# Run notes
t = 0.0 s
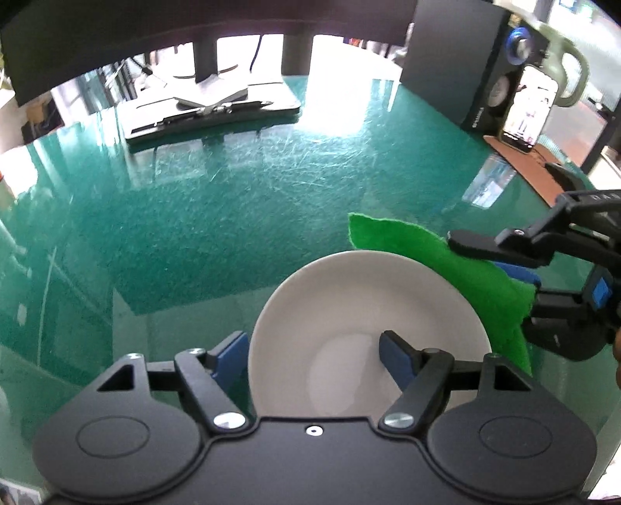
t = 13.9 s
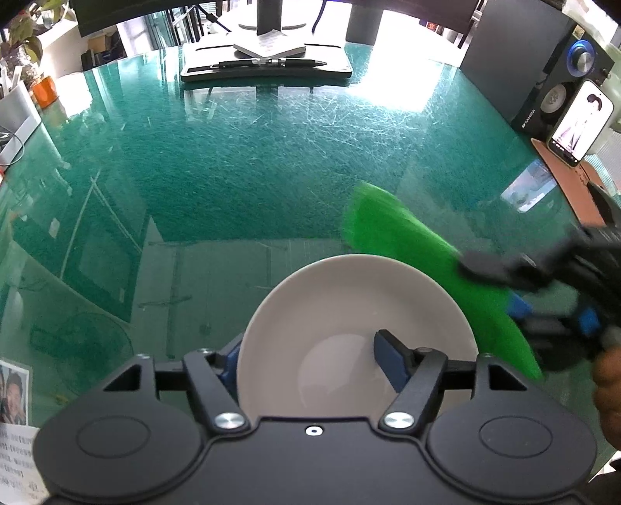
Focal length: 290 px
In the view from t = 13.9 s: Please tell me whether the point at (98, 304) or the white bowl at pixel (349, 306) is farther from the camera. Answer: In terms of distance to the camera, between the point at (98, 304) and the white bowl at pixel (349, 306) the larger belongs to the point at (98, 304).
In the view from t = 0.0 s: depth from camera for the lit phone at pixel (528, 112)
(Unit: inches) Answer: The camera sees the lit phone at pixel (528, 112) at a depth of 13.2 inches.
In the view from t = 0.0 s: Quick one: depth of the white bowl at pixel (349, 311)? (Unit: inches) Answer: The distance between the lens and the white bowl at pixel (349, 311) is 5.6 inches.
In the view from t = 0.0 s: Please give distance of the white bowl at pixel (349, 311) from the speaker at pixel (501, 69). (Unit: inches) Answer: The distance of the white bowl at pixel (349, 311) from the speaker at pixel (501, 69) is about 17.5 inches.
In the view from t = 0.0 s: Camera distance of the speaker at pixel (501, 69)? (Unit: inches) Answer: The speaker at pixel (501, 69) is at a depth of 11.4 inches.
